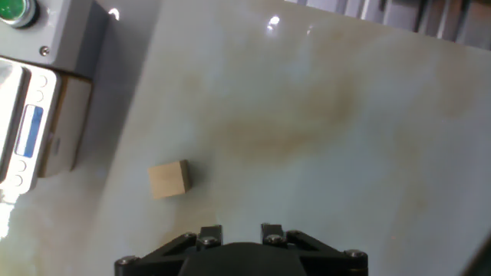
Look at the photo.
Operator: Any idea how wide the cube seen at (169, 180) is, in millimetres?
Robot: Around 36 millimetres.
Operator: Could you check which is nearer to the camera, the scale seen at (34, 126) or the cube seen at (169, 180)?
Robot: The scale.
